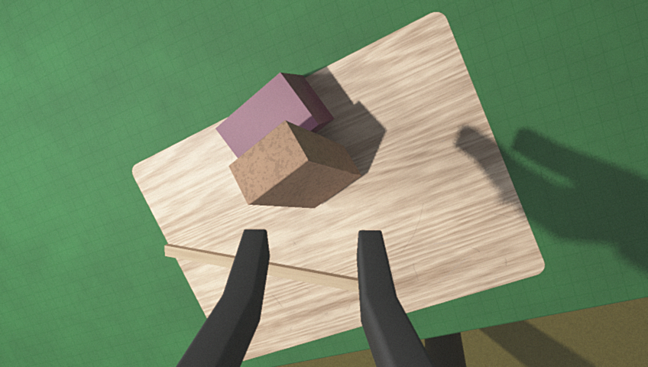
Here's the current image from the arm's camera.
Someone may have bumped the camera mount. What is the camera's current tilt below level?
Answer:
About 72°
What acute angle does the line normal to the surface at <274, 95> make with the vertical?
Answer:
About 0°
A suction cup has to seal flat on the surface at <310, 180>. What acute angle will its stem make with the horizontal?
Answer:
About 21°
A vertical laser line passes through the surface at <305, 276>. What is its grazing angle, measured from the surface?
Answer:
About 90°
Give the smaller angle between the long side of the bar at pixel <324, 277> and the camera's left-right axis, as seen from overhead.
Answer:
About 5°
